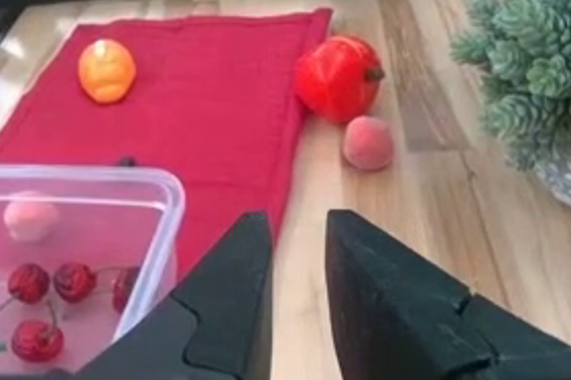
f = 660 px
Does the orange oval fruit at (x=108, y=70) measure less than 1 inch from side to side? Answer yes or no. no
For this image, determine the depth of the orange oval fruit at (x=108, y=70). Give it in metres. 0.516 metres
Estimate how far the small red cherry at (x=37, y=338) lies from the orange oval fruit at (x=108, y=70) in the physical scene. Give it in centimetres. 24.2 centimetres
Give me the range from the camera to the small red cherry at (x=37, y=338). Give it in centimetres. 32.4 centimetres
